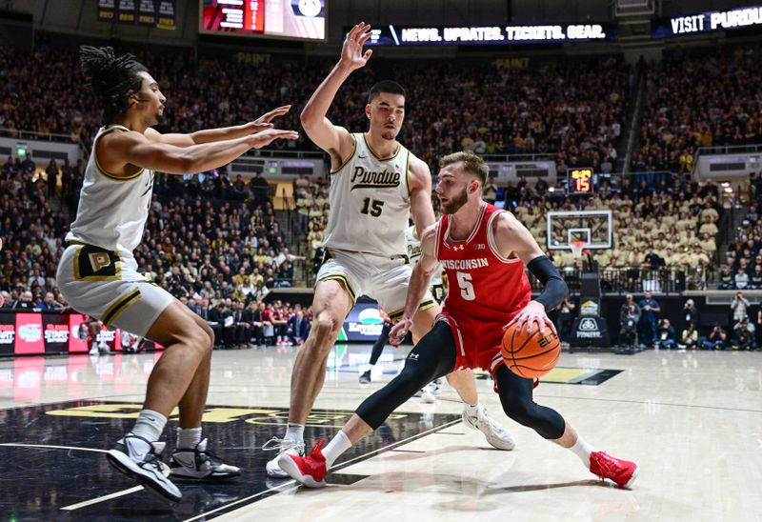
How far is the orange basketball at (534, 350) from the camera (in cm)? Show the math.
Opposite edges: (500, 351), (560, 350)
Actual size ≈ 31.3 cm
Size in pixels = √((560 − 500)² + (351 − 350)²) = 60 px
Focal length ≈ 810 px
Distance = focal length × actual size ÷ size in pixels = 810 × 31.3 ÷ 60 = 422.6 cm
